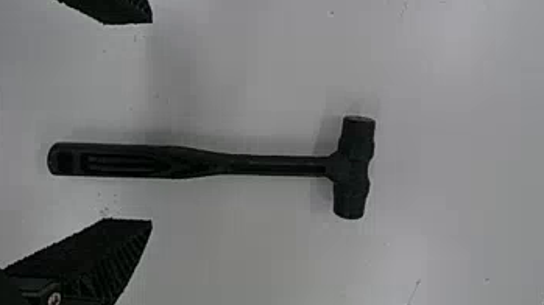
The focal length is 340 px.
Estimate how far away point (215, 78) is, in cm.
22.0
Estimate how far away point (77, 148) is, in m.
0.202
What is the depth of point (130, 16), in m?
0.193
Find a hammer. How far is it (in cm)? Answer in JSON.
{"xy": [77, 159], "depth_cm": 20.2}
